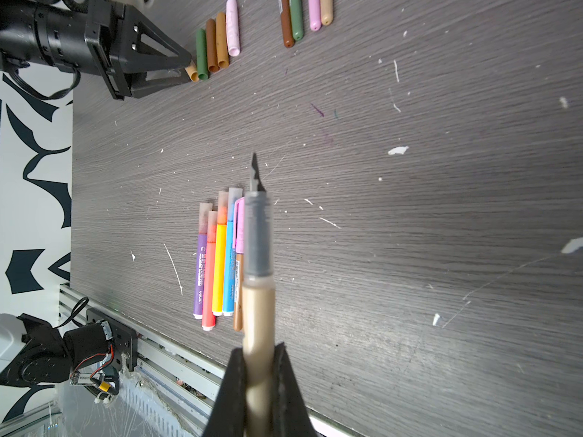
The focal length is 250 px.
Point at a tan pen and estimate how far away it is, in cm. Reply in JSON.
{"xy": [257, 361], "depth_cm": 8.2}
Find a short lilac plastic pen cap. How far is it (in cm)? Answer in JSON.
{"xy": [230, 13], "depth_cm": 27.7}
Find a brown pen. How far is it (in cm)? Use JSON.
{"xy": [213, 68], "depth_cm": 30.2}
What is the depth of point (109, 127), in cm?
49.4
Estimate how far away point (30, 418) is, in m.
0.604
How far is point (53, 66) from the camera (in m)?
0.281
